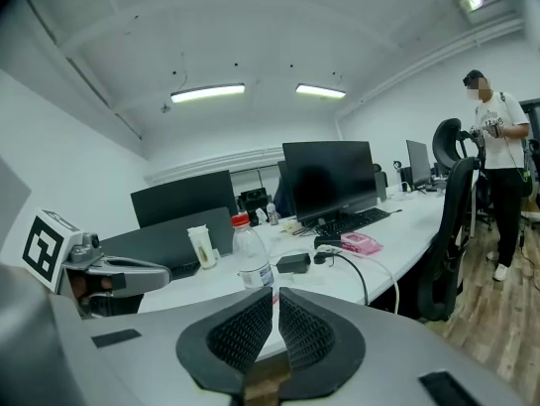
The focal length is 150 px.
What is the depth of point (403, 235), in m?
0.479
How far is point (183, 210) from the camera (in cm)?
76.9
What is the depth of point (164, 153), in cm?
265.2
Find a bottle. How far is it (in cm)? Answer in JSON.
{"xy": [250, 253], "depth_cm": 26.6}
